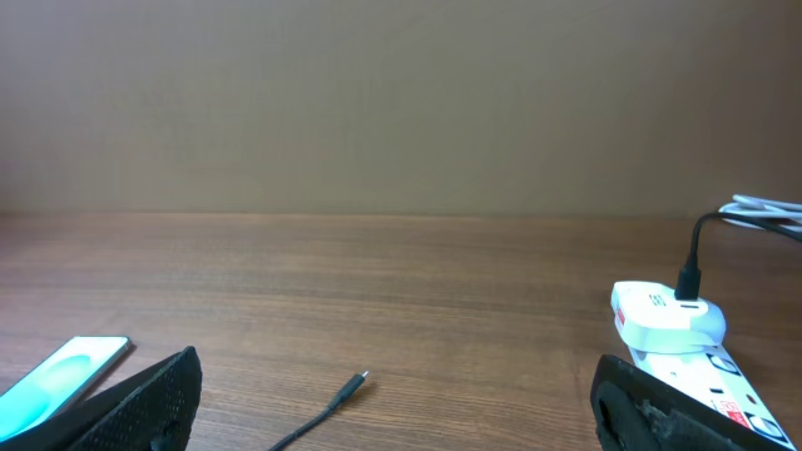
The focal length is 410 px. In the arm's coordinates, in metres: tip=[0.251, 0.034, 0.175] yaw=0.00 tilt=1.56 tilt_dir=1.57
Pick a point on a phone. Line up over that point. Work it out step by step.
Phone: at (54, 386)
Spot straight below the gripper: below the picture
Offset right in the picture ~ -0.312 m
Offset up in the picture ~ 0.183 m
Picture right, in the arm's axes = (cos(yaw), sin(yaw)) = (cos(0.00), sin(0.00)) = (1.000, 0.000)
Picture up, in the arm's axes = (-sin(yaw), cos(yaw)) = (0.000, 1.000)
Move = offset right * picture right + offset up * picture up = -0.312 * (1.000, 0.000) + 0.183 * (0.000, 1.000) = (-0.312, 0.183) m
Goal = tip + move = (0.251, 0.034) + (-0.312, 0.183) = (-0.061, 0.217) m
Length of the move = sqrt((-0.312)**2 + 0.183**2) = 0.362 m
Already lined up (within 0.02 m)? 0.362 >= 0.02, so no
